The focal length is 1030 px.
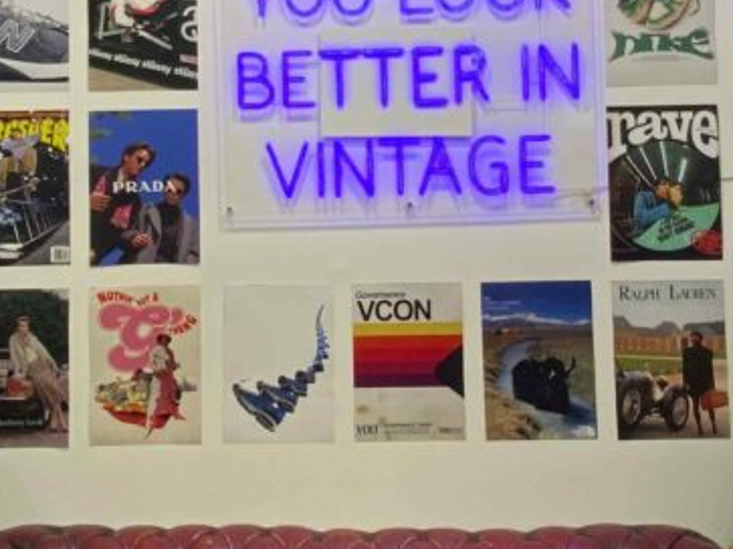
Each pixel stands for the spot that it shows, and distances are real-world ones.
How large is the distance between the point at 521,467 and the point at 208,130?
121 centimetres

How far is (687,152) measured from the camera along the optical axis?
2727 millimetres

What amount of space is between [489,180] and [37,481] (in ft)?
4.72

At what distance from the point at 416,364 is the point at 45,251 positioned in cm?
103

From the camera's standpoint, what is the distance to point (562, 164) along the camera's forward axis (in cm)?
273

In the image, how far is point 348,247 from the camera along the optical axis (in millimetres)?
2725

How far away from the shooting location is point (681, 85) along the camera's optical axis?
8.99 ft

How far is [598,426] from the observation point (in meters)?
2.70

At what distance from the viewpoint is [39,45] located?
2733 mm

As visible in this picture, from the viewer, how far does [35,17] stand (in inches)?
108

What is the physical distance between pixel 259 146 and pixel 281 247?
273 millimetres

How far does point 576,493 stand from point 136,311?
4.12 feet

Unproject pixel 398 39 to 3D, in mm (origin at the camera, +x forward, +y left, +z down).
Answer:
(2736, -85, -621)

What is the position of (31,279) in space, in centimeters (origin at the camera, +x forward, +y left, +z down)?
(271, 89, 1)

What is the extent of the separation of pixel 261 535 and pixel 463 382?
658mm

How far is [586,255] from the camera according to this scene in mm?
2721

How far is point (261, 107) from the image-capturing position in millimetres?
2730

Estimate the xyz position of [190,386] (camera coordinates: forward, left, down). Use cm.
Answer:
(270, 46, 30)
